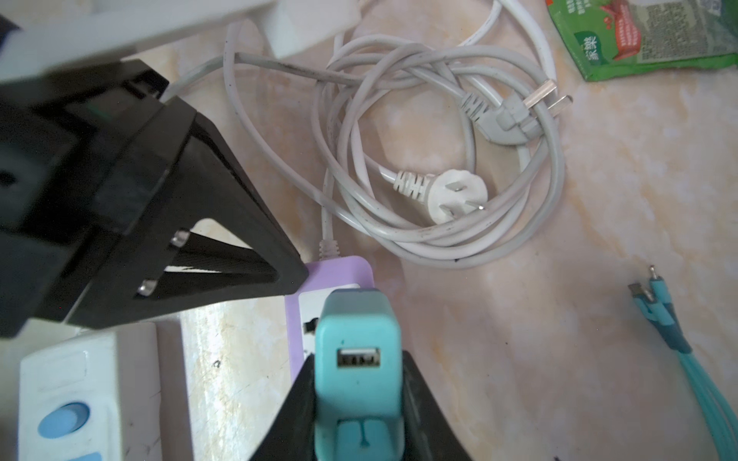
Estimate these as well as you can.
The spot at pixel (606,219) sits 17.7 cm from the camera.
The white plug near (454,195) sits 14.8 cm from the camera.
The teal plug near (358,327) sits 7.5 cm from the camera.
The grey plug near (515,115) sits 15.9 cm from the camera.
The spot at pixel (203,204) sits 8.2 cm from the camera.
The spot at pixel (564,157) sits 18.7 cm from the camera.
